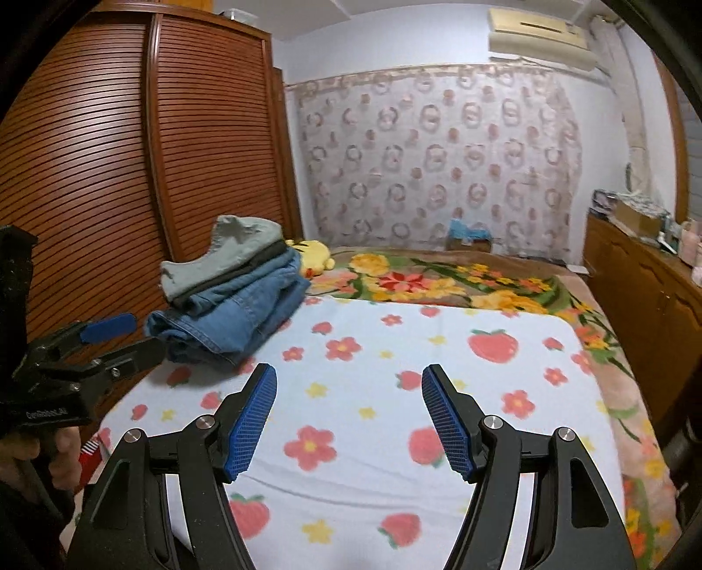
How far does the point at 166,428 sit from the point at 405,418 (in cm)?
31.7

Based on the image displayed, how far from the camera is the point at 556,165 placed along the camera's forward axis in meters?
1.382

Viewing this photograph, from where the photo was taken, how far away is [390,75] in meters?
1.563

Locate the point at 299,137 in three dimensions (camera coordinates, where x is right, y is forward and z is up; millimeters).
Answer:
(-431, 2093, 1438)

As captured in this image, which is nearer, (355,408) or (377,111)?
(355,408)

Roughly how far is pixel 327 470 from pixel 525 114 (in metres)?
2.272

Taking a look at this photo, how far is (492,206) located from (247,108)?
1.754 metres

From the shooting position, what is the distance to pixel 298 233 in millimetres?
1569

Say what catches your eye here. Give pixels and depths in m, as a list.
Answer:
- strawberry sheet (395, 351): 0.397 m
- yellow plush toy (316, 259): 1.290 m

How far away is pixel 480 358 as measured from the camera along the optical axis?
0.355 metres

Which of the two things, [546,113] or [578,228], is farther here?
[578,228]

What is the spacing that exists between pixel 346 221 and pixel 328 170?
0.474 m

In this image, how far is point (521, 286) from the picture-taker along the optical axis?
106.5 centimetres

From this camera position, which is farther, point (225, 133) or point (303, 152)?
point (303, 152)

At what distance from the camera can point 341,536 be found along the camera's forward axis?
0.571ft

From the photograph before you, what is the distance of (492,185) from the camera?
5.622 feet

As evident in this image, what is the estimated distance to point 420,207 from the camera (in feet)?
6.632

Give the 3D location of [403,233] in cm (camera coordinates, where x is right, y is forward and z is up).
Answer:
(45.5, 218.3, 55.1)
